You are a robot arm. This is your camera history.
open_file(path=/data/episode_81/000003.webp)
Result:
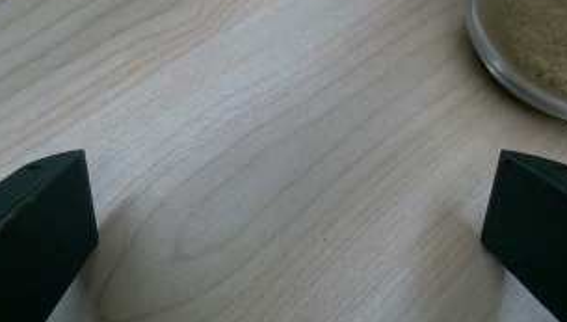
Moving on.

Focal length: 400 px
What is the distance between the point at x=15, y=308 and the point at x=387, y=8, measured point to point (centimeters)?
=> 12.8 centimetres
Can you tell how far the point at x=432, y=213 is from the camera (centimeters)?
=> 10.5 centimetres
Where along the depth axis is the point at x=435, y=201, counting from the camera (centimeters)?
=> 10.6 centimetres
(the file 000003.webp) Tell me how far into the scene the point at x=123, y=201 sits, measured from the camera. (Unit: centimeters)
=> 10.0 centimetres
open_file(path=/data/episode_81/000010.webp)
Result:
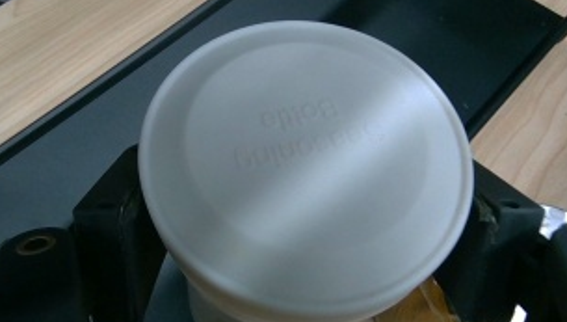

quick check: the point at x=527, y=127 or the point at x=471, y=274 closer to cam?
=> the point at x=471, y=274
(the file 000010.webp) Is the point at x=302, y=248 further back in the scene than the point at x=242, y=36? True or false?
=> false
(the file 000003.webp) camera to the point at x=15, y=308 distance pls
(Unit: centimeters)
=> 6.0 centimetres
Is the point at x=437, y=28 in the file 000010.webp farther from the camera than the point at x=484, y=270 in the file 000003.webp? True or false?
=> true
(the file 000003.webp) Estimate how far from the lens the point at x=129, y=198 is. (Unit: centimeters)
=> 10.1 centimetres
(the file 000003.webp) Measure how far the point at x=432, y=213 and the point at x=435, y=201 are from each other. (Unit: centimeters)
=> 0.3 centimetres
